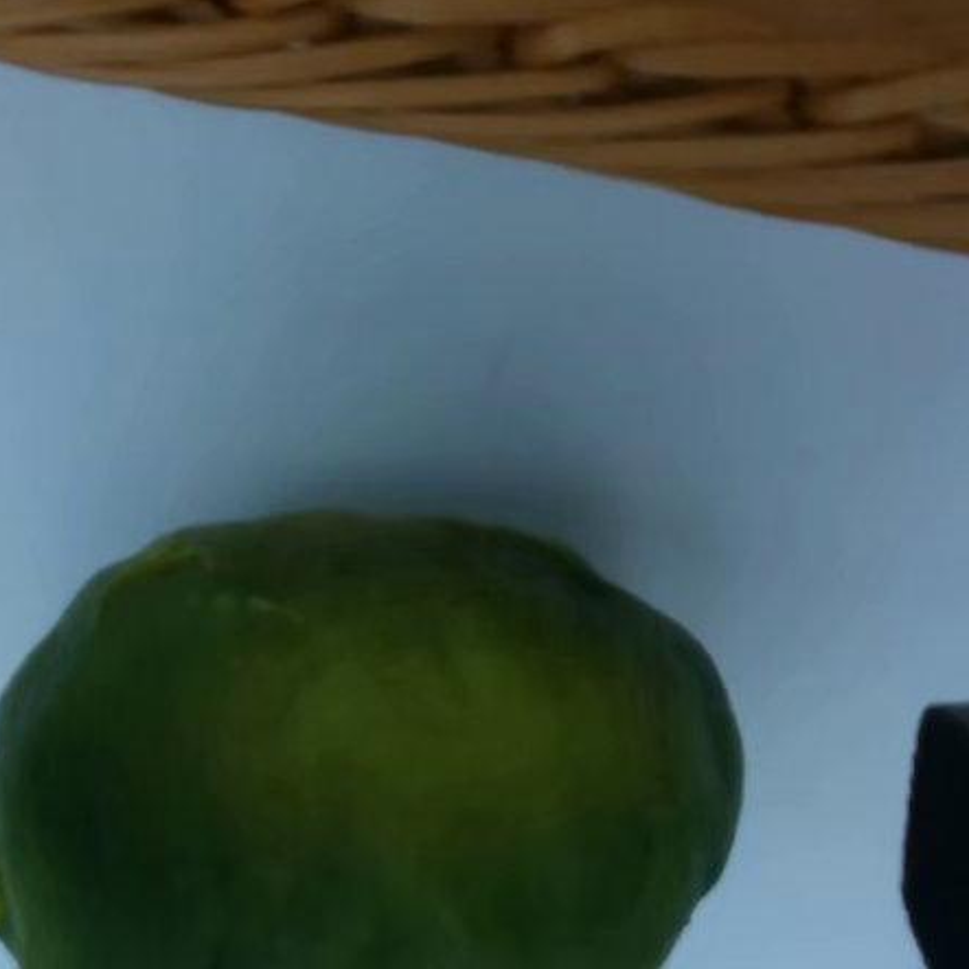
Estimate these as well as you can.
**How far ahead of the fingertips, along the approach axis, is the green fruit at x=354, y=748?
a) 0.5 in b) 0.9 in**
a)

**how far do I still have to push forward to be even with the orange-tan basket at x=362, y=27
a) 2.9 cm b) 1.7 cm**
a)

